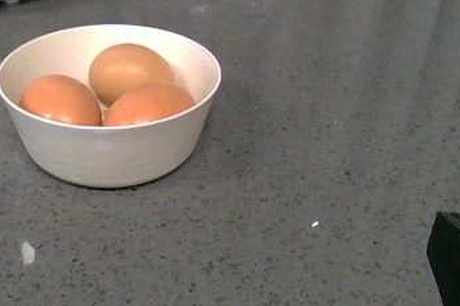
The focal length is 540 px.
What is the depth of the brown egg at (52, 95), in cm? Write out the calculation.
Real size ≈ 3.9 cm
Edge pixels: (26, 89), (99, 107)
Size in the image = √((99 - 26)² + (107 - 89)²) = 75 px
Depth = focal length × real size / size in the image = 540 × 3.9 / 75 = 28.1 cm
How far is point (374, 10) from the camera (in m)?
0.51
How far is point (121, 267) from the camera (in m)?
0.23
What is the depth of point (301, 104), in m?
0.35
